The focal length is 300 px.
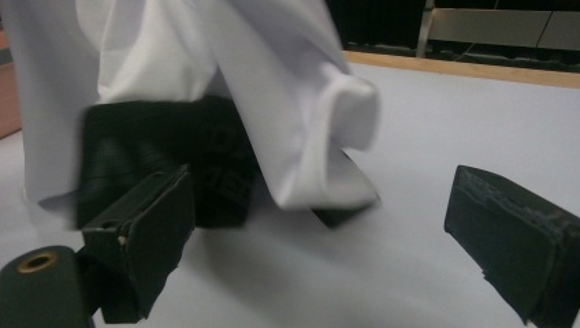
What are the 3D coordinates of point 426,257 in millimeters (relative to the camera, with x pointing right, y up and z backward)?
(84, -58, -183)

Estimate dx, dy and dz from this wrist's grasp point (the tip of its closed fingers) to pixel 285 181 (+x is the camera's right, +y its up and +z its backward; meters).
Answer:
(-0.011, -0.001, -0.013)

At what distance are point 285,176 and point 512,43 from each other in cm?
172.7

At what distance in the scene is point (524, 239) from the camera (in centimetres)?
6.1

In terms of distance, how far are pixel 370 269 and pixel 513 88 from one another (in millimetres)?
299

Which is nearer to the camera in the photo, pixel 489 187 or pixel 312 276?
pixel 489 187

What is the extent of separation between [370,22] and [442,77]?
6.342 feet

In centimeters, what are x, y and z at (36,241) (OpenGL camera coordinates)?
(-19.2, -5.9, -22.3)

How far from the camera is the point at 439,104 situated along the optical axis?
321 millimetres

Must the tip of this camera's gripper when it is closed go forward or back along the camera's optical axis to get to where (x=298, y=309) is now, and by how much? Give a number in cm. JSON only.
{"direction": "forward", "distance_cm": 5.3}

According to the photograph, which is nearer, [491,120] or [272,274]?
[272,274]

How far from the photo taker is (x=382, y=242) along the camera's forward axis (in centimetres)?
19.4

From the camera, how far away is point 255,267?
7.44 inches

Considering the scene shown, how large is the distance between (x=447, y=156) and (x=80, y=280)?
267 mm

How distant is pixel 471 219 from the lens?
0.249ft

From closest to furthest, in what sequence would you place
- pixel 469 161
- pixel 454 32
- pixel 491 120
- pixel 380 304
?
pixel 380 304 → pixel 469 161 → pixel 491 120 → pixel 454 32

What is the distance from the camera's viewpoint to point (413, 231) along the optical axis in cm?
19.9

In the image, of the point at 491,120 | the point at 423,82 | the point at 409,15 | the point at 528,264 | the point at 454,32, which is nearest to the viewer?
the point at 528,264

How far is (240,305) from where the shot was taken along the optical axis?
17.0cm

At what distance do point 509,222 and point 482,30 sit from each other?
5.634 ft

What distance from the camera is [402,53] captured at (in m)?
2.010

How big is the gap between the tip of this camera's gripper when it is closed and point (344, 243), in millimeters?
100

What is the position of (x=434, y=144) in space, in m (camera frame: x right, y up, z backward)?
(0.131, 0.018, -0.269)

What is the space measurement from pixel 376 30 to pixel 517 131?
6.753ft

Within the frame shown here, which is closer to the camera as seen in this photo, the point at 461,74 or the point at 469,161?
the point at 469,161

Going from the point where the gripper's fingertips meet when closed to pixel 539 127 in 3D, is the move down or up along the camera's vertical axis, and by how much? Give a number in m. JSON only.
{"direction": "up", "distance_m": 0.040}

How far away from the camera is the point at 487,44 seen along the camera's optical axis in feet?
4.723
